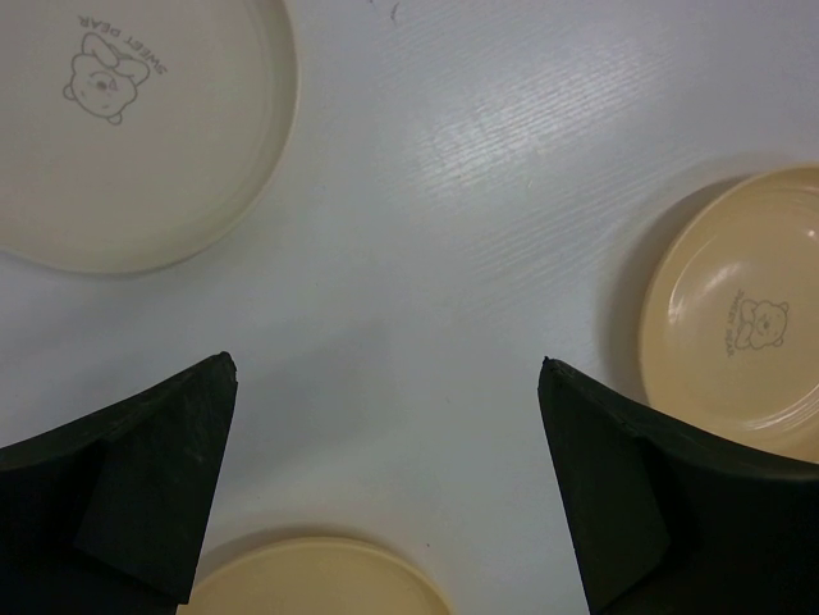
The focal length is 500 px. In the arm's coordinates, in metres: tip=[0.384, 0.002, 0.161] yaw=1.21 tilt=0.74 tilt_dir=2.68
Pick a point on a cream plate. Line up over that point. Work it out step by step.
Cream plate: at (146, 112)
Where the gripper would land: (380, 306)
Gap right in the picture ≈ -0.119 m
Gap up in the picture ≈ 0.106 m
Picture right, in the arm's axes = (cos(yaw), sin(yaw)) = (cos(1.21), sin(1.21)) = (0.353, 0.936)
Picture up, in the arm's axes = (-sin(yaw), cos(yaw)) = (-0.936, 0.353)
Move = gap right * picture right + gap up * picture up = -0.119 * (0.353, 0.936) + 0.106 * (-0.936, 0.353) = (-0.141, -0.074) m
Target = tip + move = (0.384, 0.002) + (-0.141, -0.074) = (0.243, -0.072) m
Distance to move = sqrt((-0.141)^2 + (-0.074)^2) = 0.159 m
Already lined up (within 0.02 m)? 0.159 >= 0.02, so no
